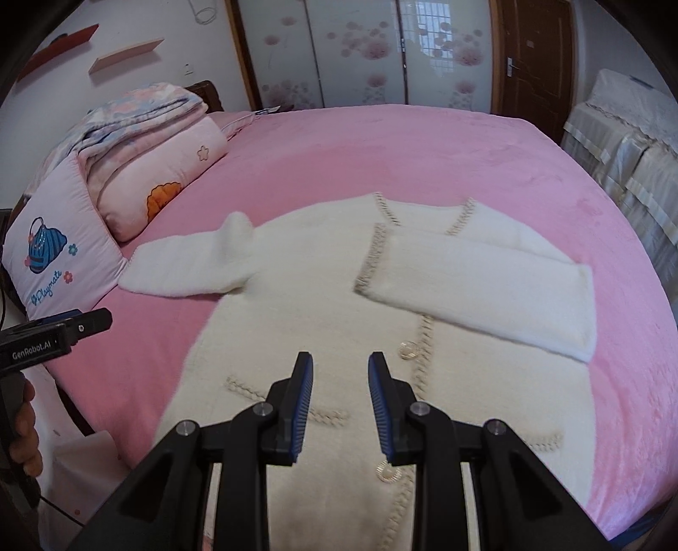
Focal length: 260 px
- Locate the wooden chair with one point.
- No wooden chair in view.
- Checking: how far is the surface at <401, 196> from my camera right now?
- 51.1 centimeters.
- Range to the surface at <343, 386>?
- 27.1 centimeters.
